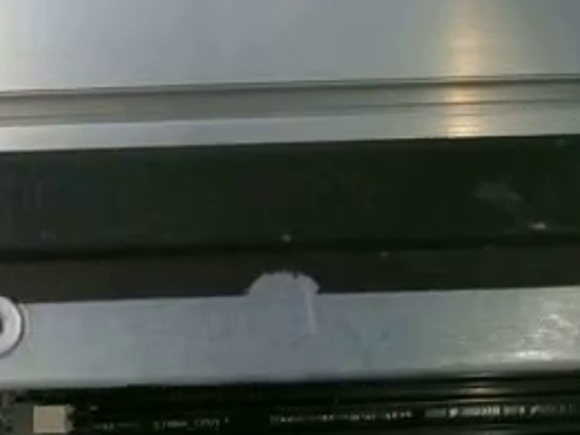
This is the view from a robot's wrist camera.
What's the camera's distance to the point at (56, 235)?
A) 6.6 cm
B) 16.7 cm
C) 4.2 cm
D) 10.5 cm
A
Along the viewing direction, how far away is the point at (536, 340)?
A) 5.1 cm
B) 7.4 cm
B
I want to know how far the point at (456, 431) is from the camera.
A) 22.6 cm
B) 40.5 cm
A
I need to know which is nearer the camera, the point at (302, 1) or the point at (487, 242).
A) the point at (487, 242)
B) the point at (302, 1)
A
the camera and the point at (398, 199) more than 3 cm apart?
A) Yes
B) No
A
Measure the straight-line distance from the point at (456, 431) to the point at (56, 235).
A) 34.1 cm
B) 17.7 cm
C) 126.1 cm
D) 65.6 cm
B
